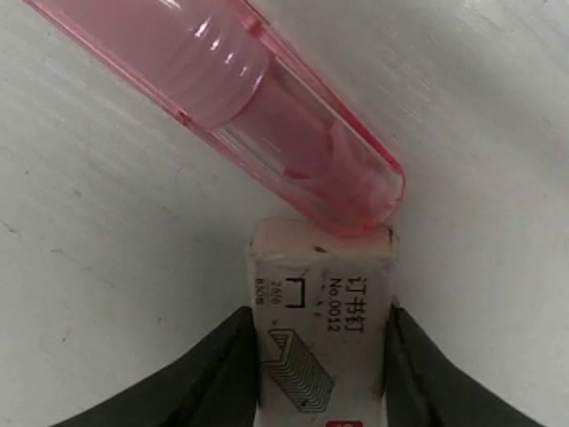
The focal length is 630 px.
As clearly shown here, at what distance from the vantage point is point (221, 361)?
10.9 cm

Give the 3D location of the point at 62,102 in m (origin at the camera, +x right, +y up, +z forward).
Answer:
(-0.045, 0.022, 0.134)

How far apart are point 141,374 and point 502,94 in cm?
10.8

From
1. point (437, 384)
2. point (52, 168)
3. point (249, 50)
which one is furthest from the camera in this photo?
point (52, 168)

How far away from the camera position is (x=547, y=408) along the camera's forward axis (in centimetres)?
15.2

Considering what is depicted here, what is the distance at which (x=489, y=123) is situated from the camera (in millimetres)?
126

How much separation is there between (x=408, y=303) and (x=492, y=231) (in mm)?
26

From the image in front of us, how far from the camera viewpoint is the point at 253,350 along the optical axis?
0.13 meters

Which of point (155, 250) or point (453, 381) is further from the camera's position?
point (155, 250)

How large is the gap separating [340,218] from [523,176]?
0.130ft

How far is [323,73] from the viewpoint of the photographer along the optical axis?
0.12 meters

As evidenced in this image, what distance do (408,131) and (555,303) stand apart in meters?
0.05

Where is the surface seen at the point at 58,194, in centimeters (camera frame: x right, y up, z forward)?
(-4.8, 0.4, 14.2)

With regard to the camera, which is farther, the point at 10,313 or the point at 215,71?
the point at 10,313

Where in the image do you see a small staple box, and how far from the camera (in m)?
(324, 342), 0.133 m

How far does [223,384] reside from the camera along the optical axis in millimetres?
104

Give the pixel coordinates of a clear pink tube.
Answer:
(195, 68)

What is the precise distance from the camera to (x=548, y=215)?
0.13 metres

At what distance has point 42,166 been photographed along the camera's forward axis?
0.14 m
